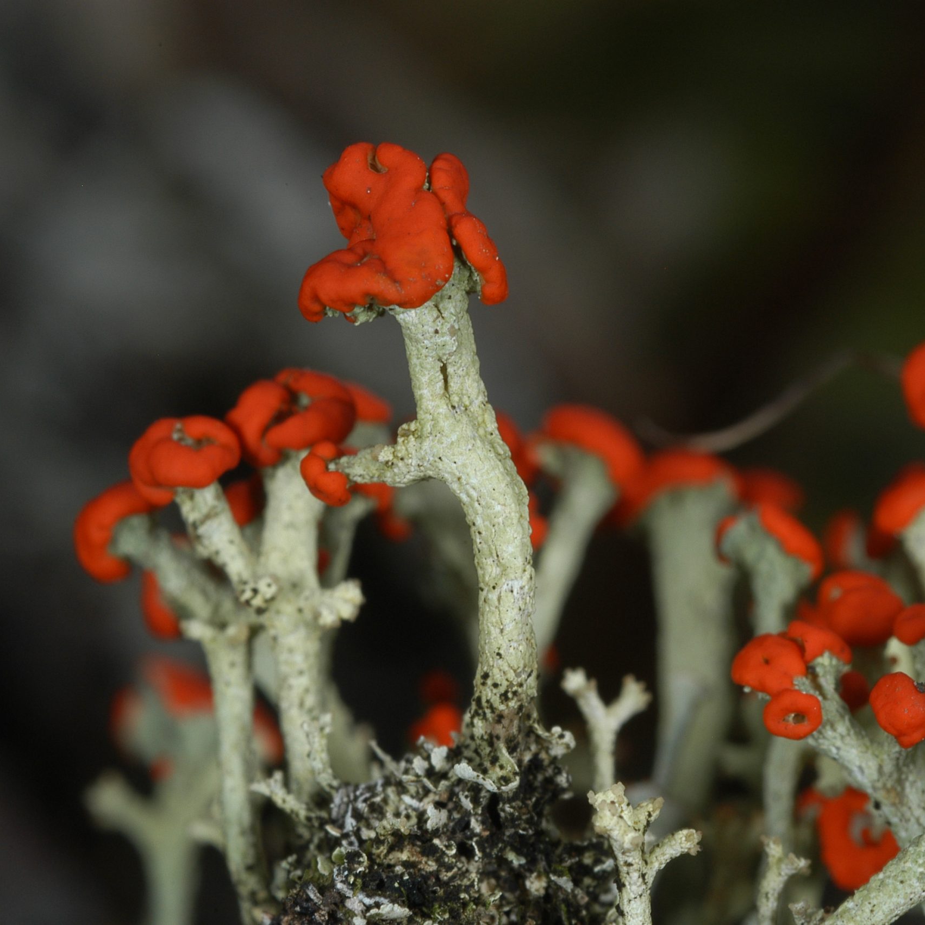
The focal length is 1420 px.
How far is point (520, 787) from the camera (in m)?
0.038
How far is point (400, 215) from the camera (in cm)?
3.4
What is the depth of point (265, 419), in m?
0.040
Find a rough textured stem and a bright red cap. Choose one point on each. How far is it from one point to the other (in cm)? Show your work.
Rough textured stem: pixel (480, 494), depth ≈ 3.7 cm
Bright red cap: pixel (397, 232), depth ≈ 3.4 cm
Difference across the image ≈ 0.7 cm
Depth difference = 3.7 - 3.4 = 0.3 cm
Straight-line distance = √(difference across the image² + depth difference²) = √(0.7² + 0.3²) = 0.8 cm
